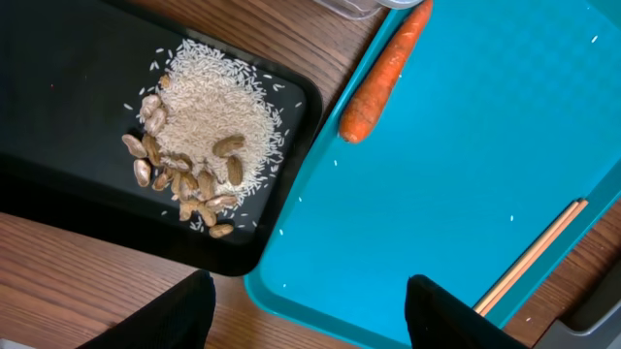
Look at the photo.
(1) Starting from the black tray at (x=79, y=44), which way in the image do you go to reach the teal plastic serving tray at (x=430, y=202): up or down?
Solution: down
(2) Assuming the camera doesn't move, which way should the black tray at (x=79, y=44) be pushed sideways so it sits in the horizontal centre of the image?
Solution: right
(3) Relative to the teal plastic serving tray at (x=430, y=202), which way is the black tray at (x=79, y=44) in the photo: right or left?
Solution: left
